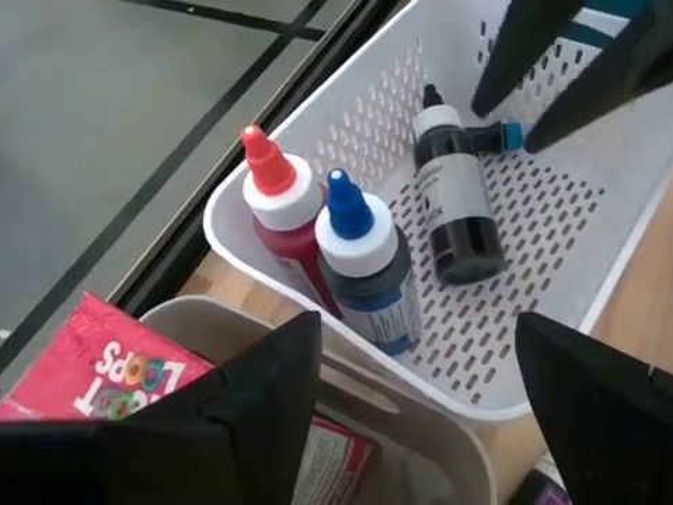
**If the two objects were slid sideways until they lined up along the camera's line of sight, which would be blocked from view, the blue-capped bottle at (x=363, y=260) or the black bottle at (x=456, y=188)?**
the black bottle

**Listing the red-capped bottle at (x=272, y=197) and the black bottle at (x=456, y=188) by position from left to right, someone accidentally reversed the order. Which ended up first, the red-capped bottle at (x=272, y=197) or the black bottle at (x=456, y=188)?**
the black bottle

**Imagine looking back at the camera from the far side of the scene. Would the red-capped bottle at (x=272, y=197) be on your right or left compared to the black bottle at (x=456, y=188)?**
right

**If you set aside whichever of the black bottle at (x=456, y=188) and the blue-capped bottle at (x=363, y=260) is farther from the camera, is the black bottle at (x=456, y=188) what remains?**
no

